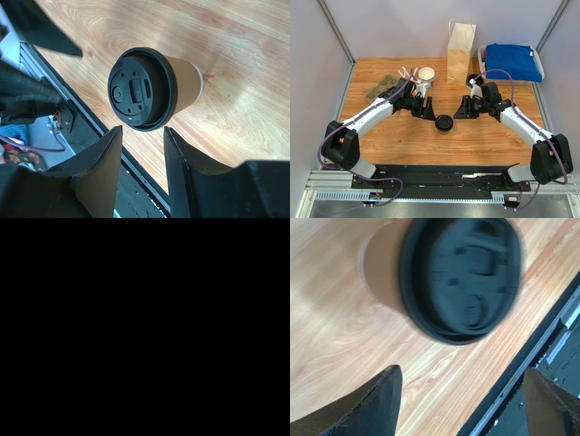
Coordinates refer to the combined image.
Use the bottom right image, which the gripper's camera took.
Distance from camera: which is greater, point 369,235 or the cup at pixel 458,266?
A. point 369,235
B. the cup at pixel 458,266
A
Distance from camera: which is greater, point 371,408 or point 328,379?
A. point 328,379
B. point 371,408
A
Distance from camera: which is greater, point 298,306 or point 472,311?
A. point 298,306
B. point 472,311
A
